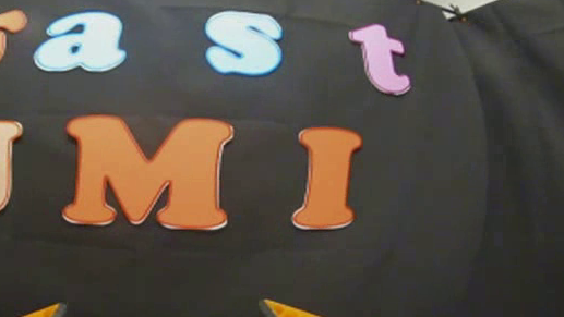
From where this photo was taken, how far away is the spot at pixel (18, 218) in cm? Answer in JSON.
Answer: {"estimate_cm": 65.8}
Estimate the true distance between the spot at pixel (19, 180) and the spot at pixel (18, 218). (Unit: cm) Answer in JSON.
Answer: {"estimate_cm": 10.9}
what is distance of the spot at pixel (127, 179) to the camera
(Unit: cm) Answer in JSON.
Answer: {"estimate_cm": 73.5}
